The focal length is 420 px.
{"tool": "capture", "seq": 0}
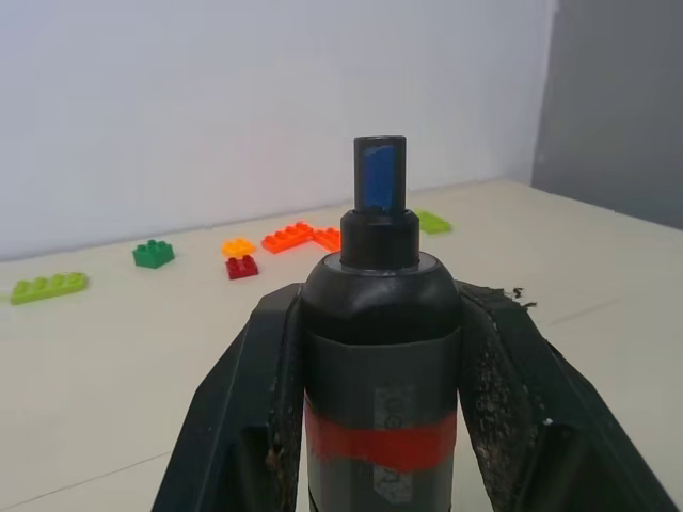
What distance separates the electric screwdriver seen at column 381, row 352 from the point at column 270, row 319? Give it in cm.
2.1 cm.
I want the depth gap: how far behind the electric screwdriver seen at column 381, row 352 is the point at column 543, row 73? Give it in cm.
66.5 cm.
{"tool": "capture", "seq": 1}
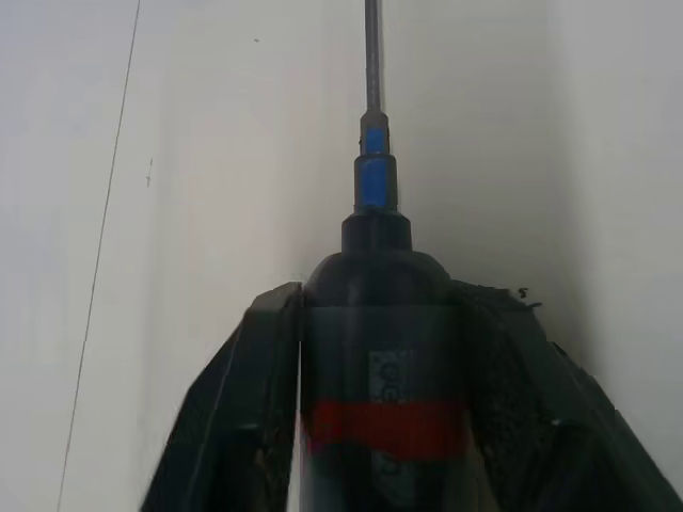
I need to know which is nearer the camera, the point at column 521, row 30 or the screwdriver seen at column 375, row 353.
The screwdriver seen at column 375, row 353.
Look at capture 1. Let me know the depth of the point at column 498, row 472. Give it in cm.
7.1 cm.
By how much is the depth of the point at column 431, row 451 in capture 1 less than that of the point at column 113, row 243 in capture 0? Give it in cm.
48.2 cm.
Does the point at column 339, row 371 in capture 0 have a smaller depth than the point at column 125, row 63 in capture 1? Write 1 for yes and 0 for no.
1
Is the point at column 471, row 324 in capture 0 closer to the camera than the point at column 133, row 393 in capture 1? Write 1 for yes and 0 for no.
1
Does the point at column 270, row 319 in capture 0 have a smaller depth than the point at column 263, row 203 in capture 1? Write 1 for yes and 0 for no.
1
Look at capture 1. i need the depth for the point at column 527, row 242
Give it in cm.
9.7 cm.
